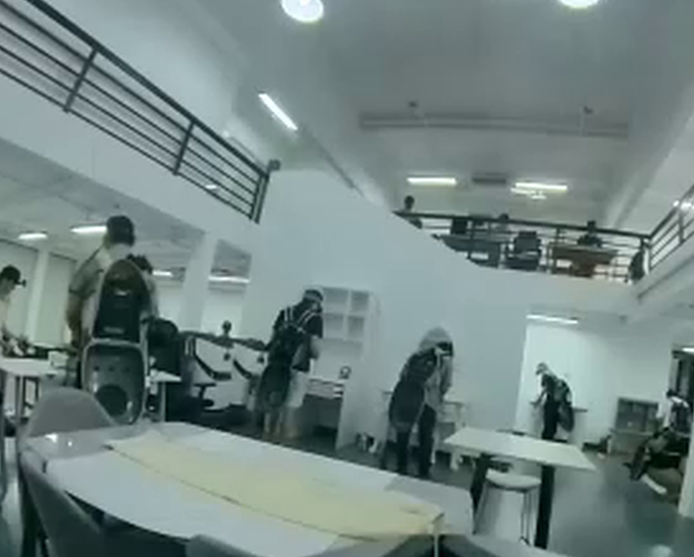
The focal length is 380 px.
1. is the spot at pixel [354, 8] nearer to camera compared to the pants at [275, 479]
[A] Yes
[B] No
B
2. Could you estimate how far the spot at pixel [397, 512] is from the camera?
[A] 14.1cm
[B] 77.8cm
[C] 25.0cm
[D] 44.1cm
B
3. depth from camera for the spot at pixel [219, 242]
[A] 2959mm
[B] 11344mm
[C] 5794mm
C
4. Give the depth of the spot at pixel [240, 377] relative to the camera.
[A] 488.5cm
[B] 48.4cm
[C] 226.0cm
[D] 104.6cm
A
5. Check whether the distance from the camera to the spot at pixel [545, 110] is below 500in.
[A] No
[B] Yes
B
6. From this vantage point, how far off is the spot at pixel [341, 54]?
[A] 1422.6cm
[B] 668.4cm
B
